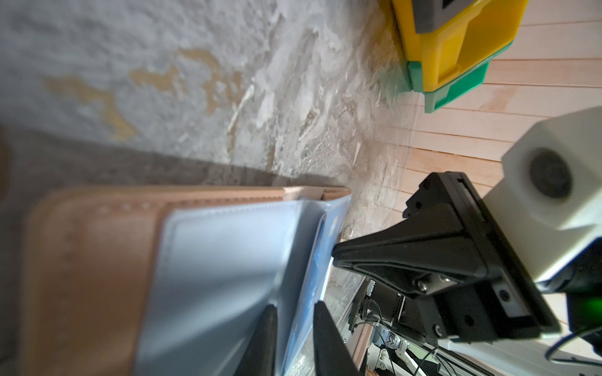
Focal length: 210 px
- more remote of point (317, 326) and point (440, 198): Point (440, 198).
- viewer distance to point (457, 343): 5.6 inches.
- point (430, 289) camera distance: 5.8 inches.
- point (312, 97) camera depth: 3.5 inches.
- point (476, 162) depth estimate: 24.0 inches.
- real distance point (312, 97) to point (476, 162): 29.0 inches.
